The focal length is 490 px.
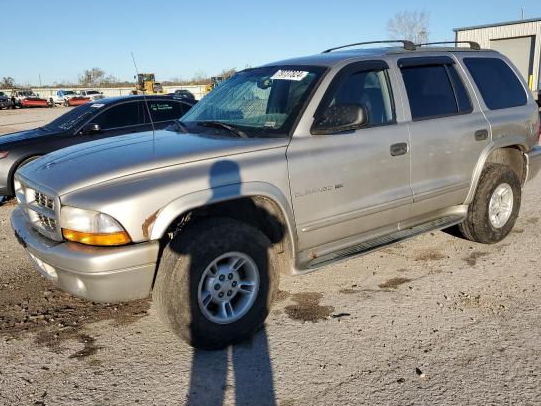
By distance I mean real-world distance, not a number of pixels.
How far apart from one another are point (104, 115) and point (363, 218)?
515 centimetres

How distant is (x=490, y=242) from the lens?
4876 mm

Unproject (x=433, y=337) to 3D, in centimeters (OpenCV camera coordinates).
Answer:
(108, 89, 322)

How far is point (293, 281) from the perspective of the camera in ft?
14.1

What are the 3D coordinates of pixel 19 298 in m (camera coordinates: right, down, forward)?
(-2.06, 0.79, 4.00)

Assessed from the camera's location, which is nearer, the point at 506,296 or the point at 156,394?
the point at 156,394

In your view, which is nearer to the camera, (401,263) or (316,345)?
(316,345)

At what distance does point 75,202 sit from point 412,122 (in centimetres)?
265

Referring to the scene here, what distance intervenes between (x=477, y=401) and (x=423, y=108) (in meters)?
2.43

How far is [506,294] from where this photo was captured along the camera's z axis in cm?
382

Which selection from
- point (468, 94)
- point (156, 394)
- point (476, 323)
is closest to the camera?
point (156, 394)

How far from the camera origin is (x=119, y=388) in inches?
110

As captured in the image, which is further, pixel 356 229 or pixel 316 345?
pixel 356 229

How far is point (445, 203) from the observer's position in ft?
14.3

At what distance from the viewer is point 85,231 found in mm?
2785

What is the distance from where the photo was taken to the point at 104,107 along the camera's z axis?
297 inches

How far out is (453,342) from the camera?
3151 millimetres

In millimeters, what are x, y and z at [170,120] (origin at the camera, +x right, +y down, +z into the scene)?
(-1608, -1326, 7869)

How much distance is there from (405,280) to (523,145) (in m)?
2.05

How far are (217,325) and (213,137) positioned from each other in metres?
1.33

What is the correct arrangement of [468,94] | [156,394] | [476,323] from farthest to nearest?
[468,94] → [476,323] → [156,394]

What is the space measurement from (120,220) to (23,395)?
1141 mm

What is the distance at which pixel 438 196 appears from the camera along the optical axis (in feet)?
14.0
